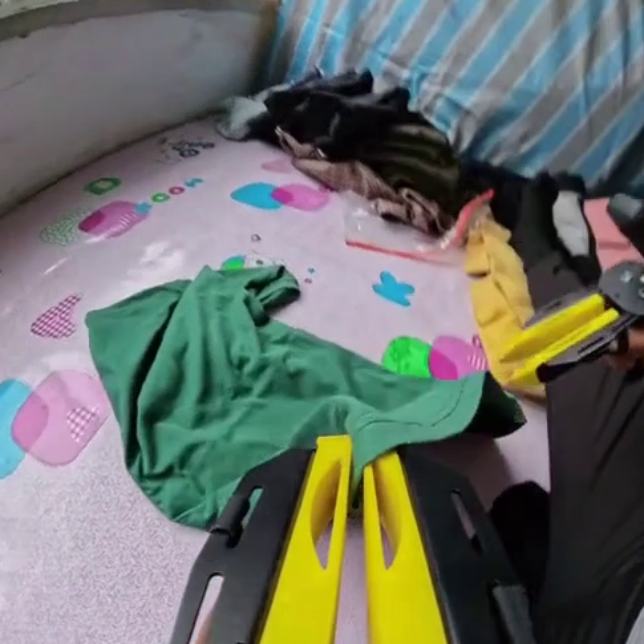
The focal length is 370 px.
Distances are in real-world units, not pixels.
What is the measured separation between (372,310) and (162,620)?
0.63 meters

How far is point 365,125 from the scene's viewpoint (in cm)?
98.1

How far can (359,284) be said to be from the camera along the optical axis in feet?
2.60

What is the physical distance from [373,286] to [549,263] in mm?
441

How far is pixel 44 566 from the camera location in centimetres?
33.3

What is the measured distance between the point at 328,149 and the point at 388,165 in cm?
16.7

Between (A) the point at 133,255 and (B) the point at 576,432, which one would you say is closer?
(B) the point at 576,432

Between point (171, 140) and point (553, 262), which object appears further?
point (171, 140)

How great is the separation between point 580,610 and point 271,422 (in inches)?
19.10

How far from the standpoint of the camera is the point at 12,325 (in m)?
0.59

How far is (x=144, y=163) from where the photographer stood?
1056 millimetres

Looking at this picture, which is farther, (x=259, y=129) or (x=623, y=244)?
(x=259, y=129)

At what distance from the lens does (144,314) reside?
24.75 inches

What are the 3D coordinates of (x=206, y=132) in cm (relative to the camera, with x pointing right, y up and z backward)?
(-40.2, 70.0, -127.7)

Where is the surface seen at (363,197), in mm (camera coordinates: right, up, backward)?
(107, 345, -1027)

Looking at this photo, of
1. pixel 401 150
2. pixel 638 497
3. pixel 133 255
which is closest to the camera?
pixel 638 497

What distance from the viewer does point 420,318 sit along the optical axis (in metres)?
0.76

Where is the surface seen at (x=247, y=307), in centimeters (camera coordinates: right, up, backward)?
(-12.7, 2.8, -65.1)

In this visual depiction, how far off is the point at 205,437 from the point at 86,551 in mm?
224

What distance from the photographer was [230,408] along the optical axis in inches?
20.31

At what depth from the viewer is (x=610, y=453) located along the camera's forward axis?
443mm

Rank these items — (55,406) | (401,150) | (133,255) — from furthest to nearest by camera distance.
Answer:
(401,150), (133,255), (55,406)

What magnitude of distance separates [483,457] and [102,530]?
590 millimetres
